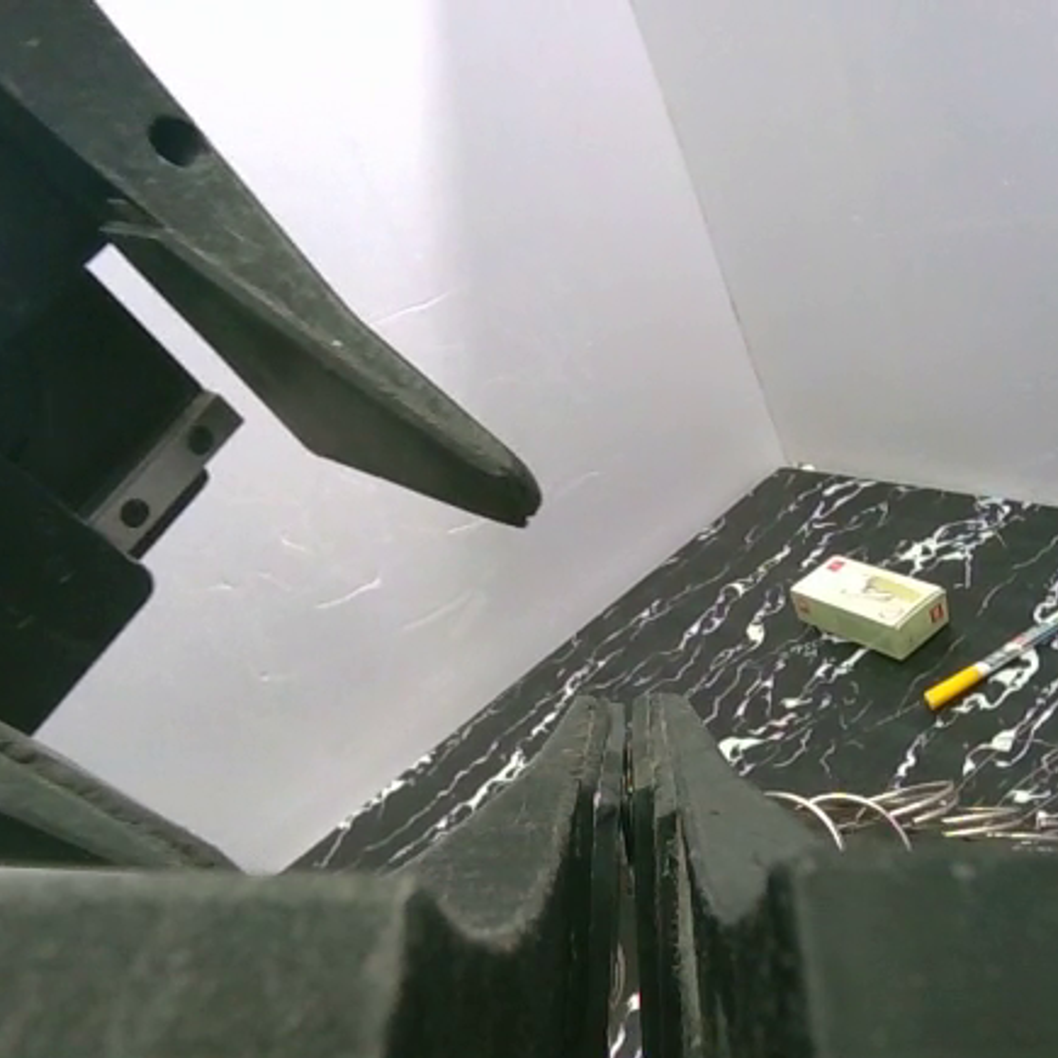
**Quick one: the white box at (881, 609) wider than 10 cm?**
nope

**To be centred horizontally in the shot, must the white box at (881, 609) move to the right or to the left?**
left

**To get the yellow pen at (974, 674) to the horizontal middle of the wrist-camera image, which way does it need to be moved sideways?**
left

